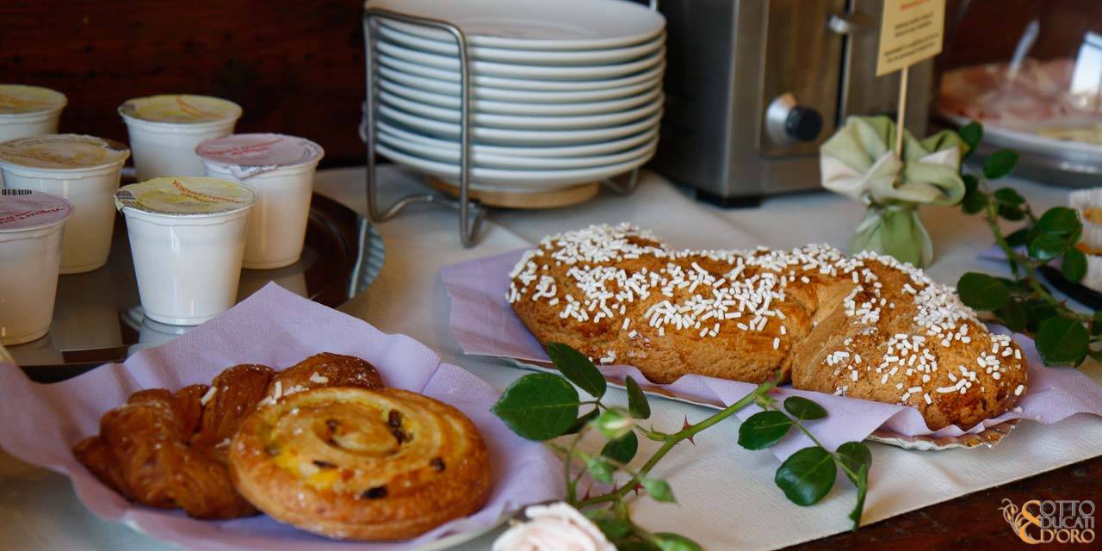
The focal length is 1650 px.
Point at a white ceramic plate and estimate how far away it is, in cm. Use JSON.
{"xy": [520, 149], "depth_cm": 108.3}
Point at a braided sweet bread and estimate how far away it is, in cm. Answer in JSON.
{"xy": [767, 322], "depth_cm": 90.2}
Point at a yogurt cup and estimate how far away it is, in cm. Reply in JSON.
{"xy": [186, 244], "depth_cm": 86.4}
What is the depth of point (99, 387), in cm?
79.5
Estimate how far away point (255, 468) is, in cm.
71.5
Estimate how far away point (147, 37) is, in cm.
117.4
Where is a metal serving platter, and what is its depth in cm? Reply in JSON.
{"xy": [120, 313], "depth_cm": 89.3}
